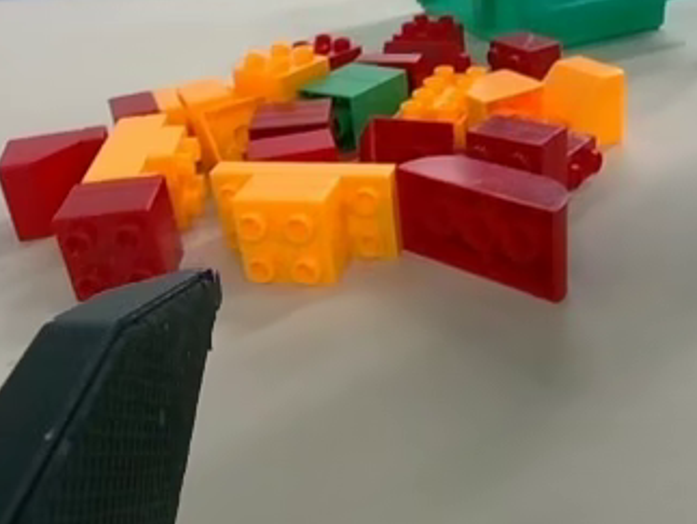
which one is more distant the spot at pixel (570, 18) or the spot at pixel (465, 195) Answer: the spot at pixel (570, 18)
which one is more distant the spot at pixel (536, 333) or the spot at pixel (613, 201) Answer: the spot at pixel (613, 201)
which one is more distant the spot at pixel (320, 67) or the spot at pixel (145, 195) Answer: the spot at pixel (320, 67)
